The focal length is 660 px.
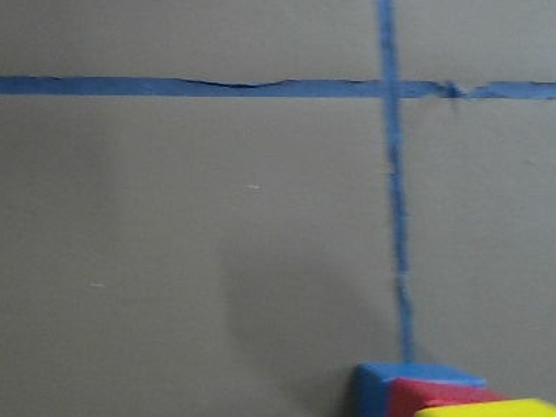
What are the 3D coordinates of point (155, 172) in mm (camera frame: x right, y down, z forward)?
(-63, -18, 340)

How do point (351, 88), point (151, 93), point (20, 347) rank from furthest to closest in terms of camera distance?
1. point (351, 88)
2. point (151, 93)
3. point (20, 347)

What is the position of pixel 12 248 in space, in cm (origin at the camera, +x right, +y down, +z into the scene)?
(-13.2, 2.0, 32.3)

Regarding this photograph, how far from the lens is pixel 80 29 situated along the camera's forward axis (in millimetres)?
341

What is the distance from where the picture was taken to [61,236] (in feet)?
1.075

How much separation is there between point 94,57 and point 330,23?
0.129 metres

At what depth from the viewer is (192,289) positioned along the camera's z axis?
337mm

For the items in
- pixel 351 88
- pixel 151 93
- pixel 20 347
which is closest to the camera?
pixel 20 347

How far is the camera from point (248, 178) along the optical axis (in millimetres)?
349

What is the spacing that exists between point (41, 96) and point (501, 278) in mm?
264

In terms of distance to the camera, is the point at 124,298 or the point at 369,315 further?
the point at 369,315

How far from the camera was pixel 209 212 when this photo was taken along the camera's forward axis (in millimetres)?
343

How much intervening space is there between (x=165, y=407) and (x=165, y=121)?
146 millimetres

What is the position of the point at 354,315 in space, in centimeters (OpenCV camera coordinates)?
(4.1, 5.7, 35.2)

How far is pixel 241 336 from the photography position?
339 mm

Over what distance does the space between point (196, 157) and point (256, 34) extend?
7.5 cm

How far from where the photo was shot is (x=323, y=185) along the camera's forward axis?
1.170 ft

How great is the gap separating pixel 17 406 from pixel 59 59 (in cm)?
17.5

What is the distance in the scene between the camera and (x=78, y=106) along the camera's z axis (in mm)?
337

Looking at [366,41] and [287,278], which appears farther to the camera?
[366,41]

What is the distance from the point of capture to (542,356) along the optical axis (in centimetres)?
36.9

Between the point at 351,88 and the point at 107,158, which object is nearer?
the point at 107,158

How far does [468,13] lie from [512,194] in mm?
106
